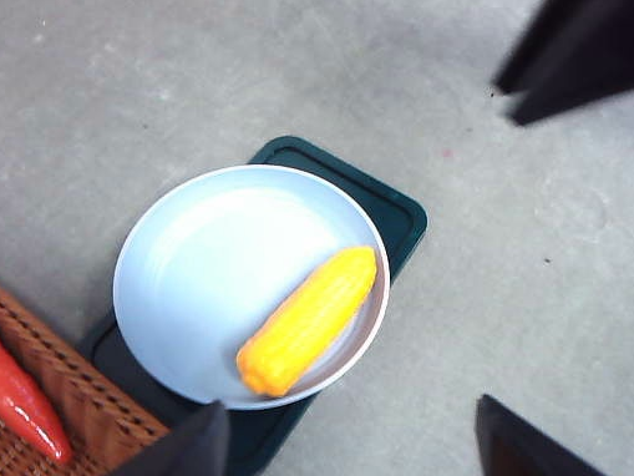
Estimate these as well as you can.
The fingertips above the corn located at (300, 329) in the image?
no
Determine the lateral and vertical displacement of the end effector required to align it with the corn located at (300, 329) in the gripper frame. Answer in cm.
3.8 left, 10.2 down
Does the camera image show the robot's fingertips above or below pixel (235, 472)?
above
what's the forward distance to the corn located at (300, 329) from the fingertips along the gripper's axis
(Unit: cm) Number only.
25.3
